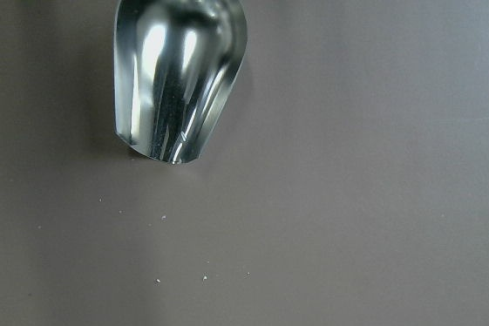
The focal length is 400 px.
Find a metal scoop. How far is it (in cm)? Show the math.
Pixel: (179, 78)
Edge pixels: (113, 81), (234, 81)
Size in the image = 234 - 113 = 121 px
Physical size ≈ 9.0 cm
Distance from the camera = focal length · physical size / size in the image = 400 · 9.0 / 121 = 29.8 cm
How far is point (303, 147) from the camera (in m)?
0.351
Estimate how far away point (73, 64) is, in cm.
32.7
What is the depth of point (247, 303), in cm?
35.7
